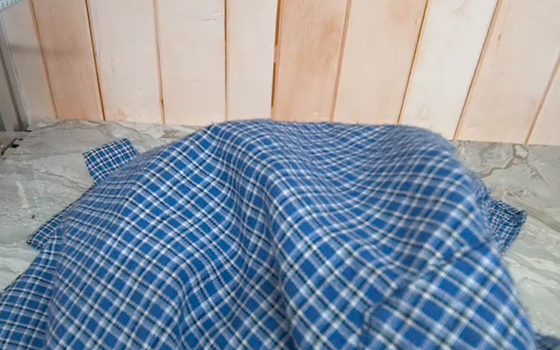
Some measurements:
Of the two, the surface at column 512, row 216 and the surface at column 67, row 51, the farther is the surface at column 67, row 51.
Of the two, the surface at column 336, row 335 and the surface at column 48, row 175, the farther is the surface at column 48, row 175.
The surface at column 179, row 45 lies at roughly 0.437 m from the camera.
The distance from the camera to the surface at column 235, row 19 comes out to 0.429 m.
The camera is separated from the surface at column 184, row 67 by 0.446 m.
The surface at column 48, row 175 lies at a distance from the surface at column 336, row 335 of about 0.333 m.
